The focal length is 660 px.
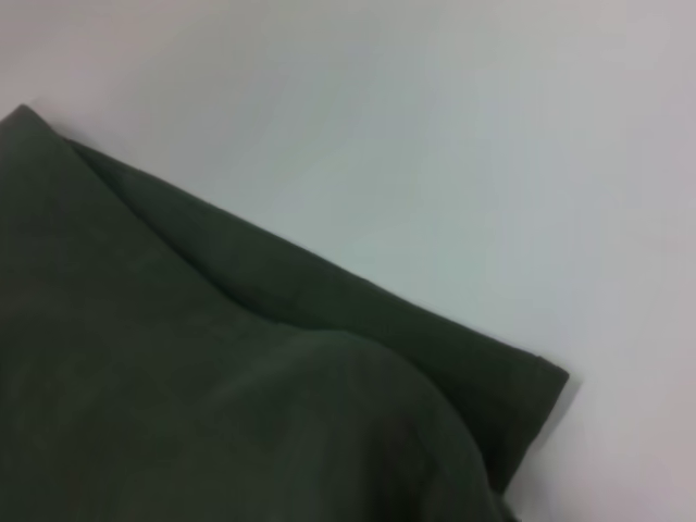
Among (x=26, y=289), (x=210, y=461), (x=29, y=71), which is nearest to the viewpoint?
(x=210, y=461)

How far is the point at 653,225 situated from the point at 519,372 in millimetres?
83

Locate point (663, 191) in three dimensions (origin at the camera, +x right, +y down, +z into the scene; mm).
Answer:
(124, -28, 266)

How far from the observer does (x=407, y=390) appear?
8.82 inches

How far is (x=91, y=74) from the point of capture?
0.301 m

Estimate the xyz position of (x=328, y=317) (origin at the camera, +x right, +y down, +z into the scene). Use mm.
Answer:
(-10, 20, 248)

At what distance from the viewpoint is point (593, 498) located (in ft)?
0.734

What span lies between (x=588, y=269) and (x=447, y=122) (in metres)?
0.086

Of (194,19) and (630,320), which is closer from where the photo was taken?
(630,320)

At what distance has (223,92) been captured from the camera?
0.295m

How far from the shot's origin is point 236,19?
311mm

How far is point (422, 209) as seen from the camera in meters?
0.269

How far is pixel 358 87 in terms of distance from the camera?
29.4 centimetres

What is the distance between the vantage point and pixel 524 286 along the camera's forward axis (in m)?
0.254

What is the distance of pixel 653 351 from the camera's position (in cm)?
24.1

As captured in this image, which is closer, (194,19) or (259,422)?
(259,422)

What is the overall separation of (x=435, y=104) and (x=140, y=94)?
5.16 inches

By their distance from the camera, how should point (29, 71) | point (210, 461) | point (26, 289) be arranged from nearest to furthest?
1. point (210, 461)
2. point (26, 289)
3. point (29, 71)

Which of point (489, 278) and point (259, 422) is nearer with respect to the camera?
point (259, 422)

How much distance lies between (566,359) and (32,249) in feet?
0.686

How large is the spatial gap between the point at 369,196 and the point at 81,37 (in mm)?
159

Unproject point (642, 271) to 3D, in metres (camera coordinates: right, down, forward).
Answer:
(0.109, 0.003, 0.253)

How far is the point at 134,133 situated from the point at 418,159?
4.86 inches
